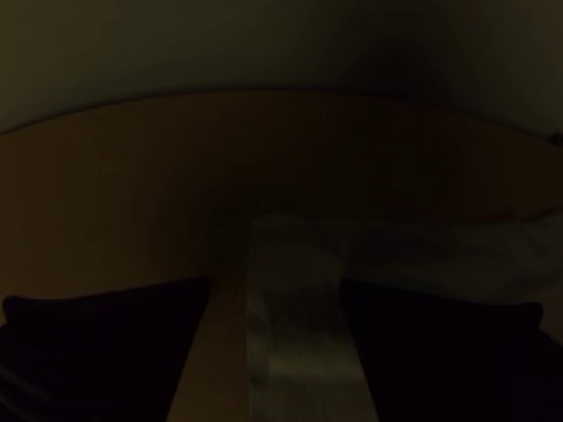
So how much further back is the spot at pixel column 214, row 76 than the spot at pixel column 369, row 255, then? Answer in inches. A rough figure will do. Reply in plain English.
The camera's distance to the spot at pixel column 214, row 76 is greater than its distance to the spot at pixel column 369, row 255 by 2 inches.
am i right that the spot at pixel column 245, row 301 is further from camera than the spot at pixel column 242, row 141
Nope
checking depth order, the spot at pixel column 439, row 134 or the spot at pixel column 233, row 233 nearer the camera? Reply in plain English.
Weighing the spot at pixel column 439, row 134 against the spot at pixel column 233, row 233 for camera distance, the nearer is the spot at pixel column 233, row 233.
